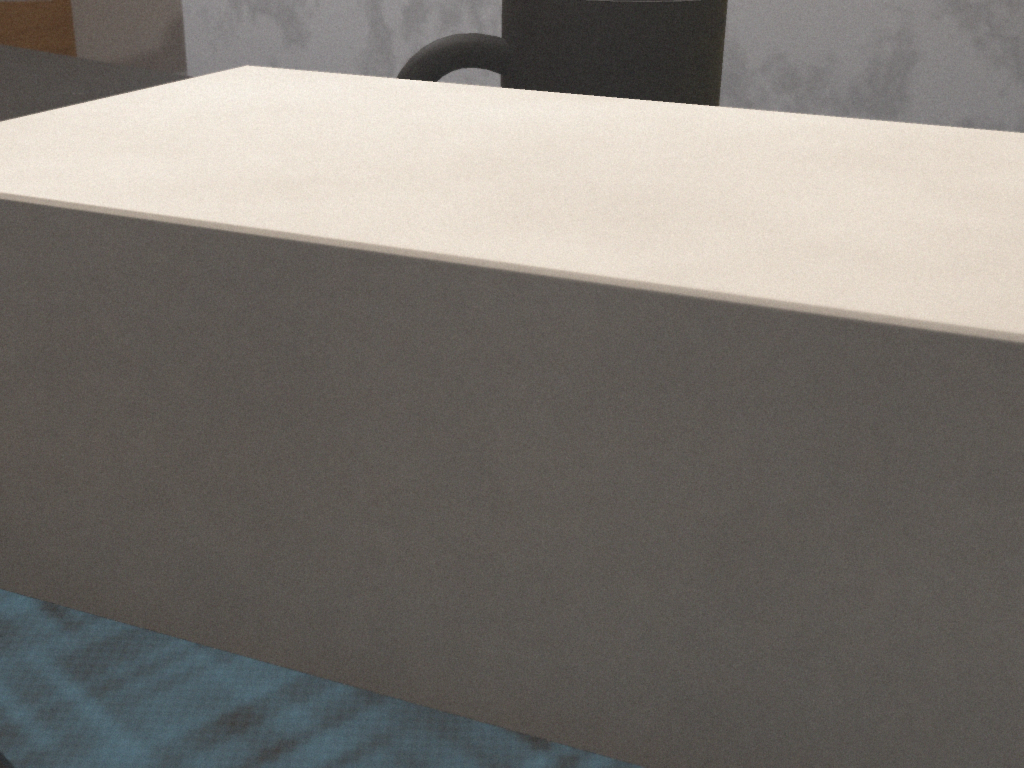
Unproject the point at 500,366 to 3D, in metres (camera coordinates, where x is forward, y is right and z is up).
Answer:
(0.177, -0.002, 0.002)

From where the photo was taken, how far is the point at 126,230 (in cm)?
19.4

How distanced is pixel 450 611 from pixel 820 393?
0.229ft

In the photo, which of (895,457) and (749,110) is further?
(749,110)

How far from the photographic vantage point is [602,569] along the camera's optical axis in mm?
182

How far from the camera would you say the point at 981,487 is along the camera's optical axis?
156 millimetres

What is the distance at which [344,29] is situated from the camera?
996 millimetres

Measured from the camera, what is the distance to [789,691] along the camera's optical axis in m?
0.177

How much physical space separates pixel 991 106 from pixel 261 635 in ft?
2.041

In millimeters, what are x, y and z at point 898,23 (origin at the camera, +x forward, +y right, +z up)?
(729, 225, 210)

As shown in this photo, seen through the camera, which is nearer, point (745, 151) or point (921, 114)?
point (745, 151)

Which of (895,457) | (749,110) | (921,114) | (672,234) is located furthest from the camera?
(921,114)

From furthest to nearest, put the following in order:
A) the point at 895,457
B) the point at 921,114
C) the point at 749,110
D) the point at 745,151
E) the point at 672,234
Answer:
the point at 921,114 > the point at 749,110 > the point at 745,151 > the point at 672,234 > the point at 895,457

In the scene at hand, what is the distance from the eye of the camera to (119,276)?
19.7cm

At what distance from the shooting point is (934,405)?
0.155 meters

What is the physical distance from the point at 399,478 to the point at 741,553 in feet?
0.173

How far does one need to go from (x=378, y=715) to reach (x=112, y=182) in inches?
3.89

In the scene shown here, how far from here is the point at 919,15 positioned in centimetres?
72.0

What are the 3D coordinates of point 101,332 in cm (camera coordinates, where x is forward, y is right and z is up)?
(20.3, -6.7, 0.8)

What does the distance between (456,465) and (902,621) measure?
0.066 meters

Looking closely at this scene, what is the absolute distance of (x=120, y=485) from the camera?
0.700 ft
